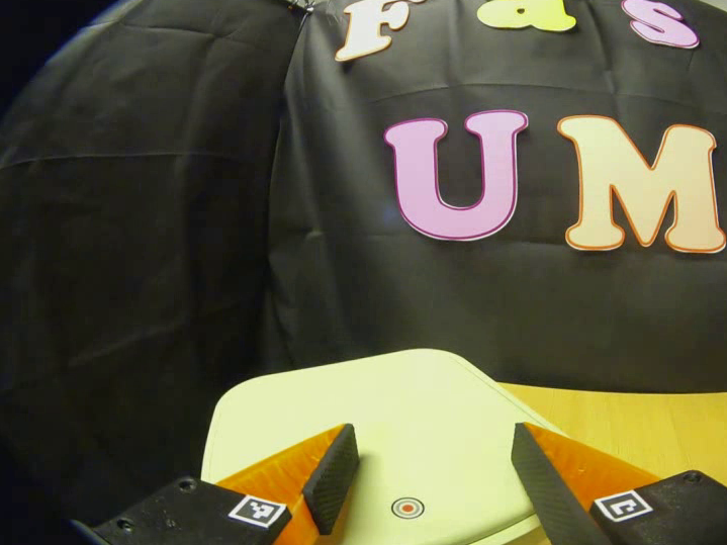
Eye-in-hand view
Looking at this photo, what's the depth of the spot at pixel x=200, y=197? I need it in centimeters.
61.3 cm.
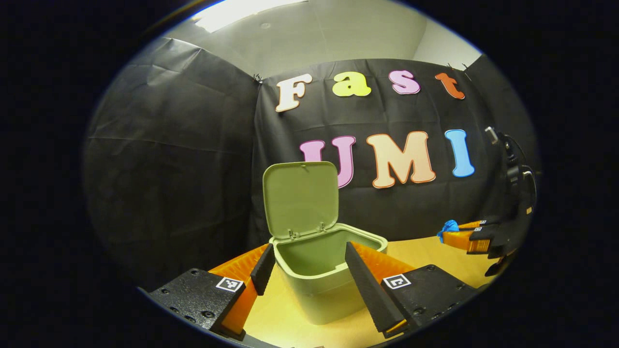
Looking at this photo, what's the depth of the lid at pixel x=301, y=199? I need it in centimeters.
34.7 cm.
